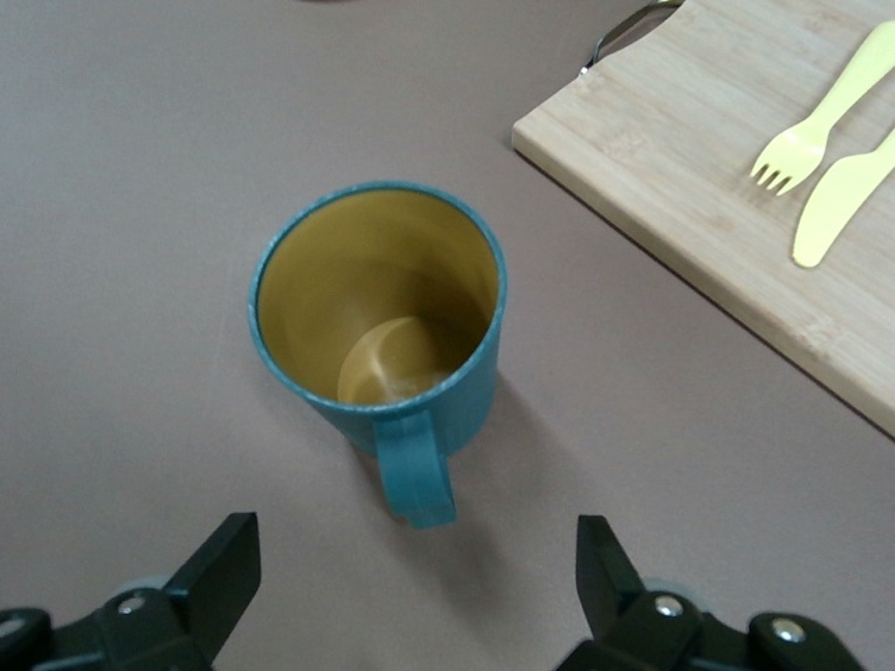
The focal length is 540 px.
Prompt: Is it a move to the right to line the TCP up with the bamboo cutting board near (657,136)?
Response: Yes

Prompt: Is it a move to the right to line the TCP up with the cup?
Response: No

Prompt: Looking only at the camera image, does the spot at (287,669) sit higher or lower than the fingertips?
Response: The spot at (287,669) is lower in the camera image.

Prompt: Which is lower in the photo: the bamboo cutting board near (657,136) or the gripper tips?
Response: In the photo, the gripper tips appear lower than the bamboo cutting board near (657,136).

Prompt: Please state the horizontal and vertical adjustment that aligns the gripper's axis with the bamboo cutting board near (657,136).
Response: The gripper should go 0.122 meters right and 0.162 meters up.

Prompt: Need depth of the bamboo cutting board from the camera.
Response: 0.293 meters from the camera.

